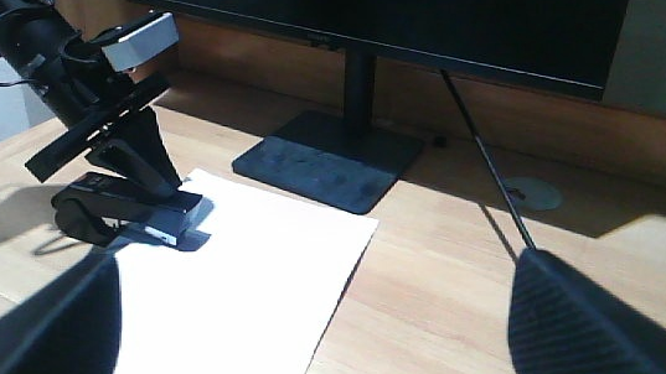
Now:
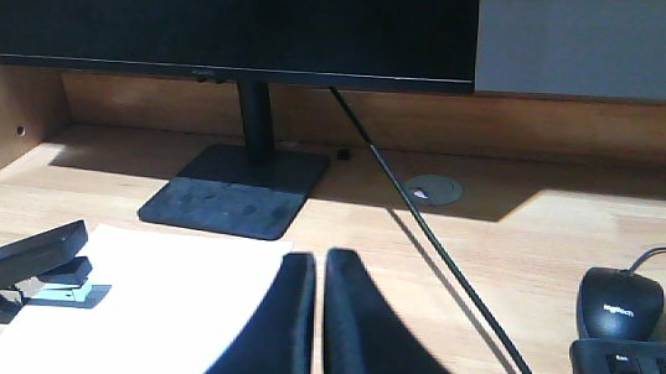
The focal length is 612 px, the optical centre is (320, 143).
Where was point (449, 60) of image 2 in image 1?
[582, 61]
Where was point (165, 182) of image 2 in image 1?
[260, 139]
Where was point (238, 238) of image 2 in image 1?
[326, 206]
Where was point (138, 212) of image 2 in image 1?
[232, 163]
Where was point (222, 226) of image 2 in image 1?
[311, 191]
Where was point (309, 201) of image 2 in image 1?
[399, 182]
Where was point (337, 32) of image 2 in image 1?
[465, 16]
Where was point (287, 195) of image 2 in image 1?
[378, 172]
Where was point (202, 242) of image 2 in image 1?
[291, 203]
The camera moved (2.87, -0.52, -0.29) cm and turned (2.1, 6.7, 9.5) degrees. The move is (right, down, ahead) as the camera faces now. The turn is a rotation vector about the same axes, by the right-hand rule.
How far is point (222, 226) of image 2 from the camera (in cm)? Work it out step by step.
In image 1: (311, 191)
Lens distortion: small
Corrected for the turn = (311, 191) rotated by (-2.1, -6.7, -9.5) degrees = (249, 221)
Parallax in x = 249 - 222 = 27 px
Pixels from centre = 249 - 320 = -71 px
Depth = (focal length × move right - pixels from centre × move ahead) / parallax = (612 × 2.87 - (-71) × (-0.29)) / 27 = (1756.44 - 20.59) / 27 = 1735.85 / 27 = 64.3 cm
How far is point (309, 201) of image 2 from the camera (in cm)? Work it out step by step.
In image 1: (399, 182)
Lens distortion: small
Corrected for the turn = (399, 182) rotated by (-2.1, -6.7, -9.5) degrees = (335, 196)
Parallax in x = 335 - 309 = 26 px
Pixels from centre = 335 - 320 = 15 px
Depth = (focal length × move right - pixels from centre × move ahead) / parallax = (612 × 2.87 - 15 × (-0.29)) / 26 = (1756.44 - (-4.35)) / 26 = 1760.79 / 26 = 67.7 cm
